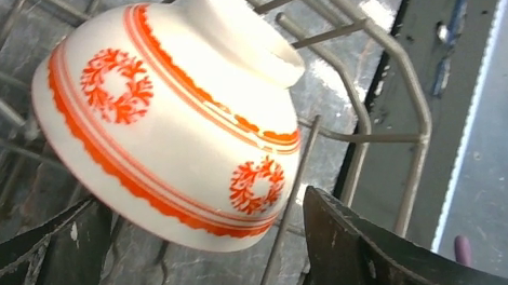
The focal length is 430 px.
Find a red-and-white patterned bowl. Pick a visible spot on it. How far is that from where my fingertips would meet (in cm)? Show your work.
Where the fingertips would meet: at (206, 200), depth: about 14.9 cm
Red-and-white patterned bowl: at (163, 103), depth: about 12.6 cm
Forward = object depth - fingertip depth = 12.6 - 14.9 = -2.3 cm
Right of the fingertips: about -1.3 cm
Down from the fingertips: about -3.2 cm
Distance = sqrt(forward^2 + right^2 + down^2) = sqrt((-2.3)^2 + (-1.3)^2 + (-3.2)^2) = 4.1 cm
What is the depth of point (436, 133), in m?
0.36
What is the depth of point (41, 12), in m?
0.20
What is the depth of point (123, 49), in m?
0.13
